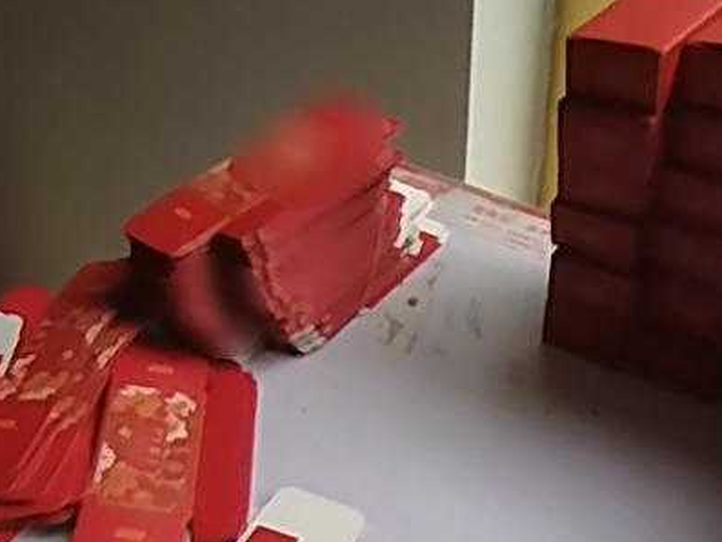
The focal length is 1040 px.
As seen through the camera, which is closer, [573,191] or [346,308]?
[573,191]

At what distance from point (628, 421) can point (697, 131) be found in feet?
0.510

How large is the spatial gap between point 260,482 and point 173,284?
0.132 m

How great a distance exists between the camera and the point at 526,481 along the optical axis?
0.516 m

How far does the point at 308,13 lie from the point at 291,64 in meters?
0.103

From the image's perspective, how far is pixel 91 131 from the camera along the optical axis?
187.2 centimetres

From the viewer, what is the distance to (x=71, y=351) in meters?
0.577

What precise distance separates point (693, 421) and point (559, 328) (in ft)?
0.314

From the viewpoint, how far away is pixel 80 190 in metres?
1.894

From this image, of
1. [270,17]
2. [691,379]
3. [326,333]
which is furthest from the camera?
[270,17]

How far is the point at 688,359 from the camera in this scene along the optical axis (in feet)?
1.820

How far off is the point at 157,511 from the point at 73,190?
4.847 feet

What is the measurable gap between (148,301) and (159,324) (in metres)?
0.015

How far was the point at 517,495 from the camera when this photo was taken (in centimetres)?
50.7

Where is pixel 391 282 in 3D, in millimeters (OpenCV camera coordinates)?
(20, 8, 665)

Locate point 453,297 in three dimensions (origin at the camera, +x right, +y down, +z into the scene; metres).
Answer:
(0.059, 0.017, 0.660)

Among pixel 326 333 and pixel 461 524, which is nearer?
pixel 461 524

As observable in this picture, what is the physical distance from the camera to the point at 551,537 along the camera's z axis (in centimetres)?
48.6

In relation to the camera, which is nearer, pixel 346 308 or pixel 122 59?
pixel 346 308

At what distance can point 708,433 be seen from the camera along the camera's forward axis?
0.536 m

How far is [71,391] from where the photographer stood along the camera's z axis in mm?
551

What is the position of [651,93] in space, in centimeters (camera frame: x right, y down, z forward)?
(14.0, -8.5, 50.3)

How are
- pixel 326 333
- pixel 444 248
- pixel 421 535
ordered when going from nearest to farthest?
pixel 421 535
pixel 326 333
pixel 444 248
